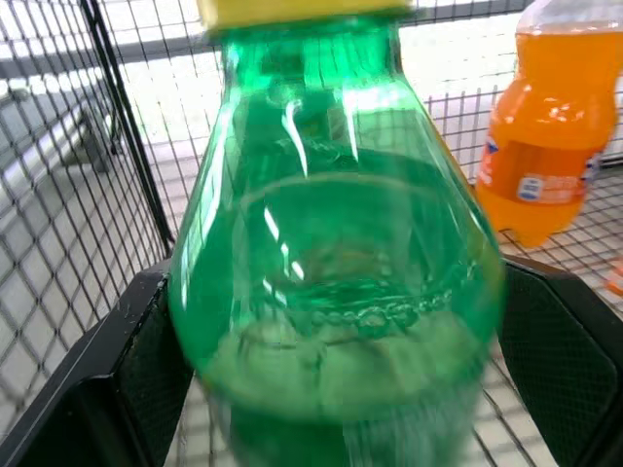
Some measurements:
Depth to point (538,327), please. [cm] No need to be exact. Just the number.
7
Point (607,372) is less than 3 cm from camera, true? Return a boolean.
false
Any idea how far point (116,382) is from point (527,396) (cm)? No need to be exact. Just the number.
8
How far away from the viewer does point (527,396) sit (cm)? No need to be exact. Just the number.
8
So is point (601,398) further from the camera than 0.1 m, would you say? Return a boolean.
false
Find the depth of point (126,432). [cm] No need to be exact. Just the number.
6
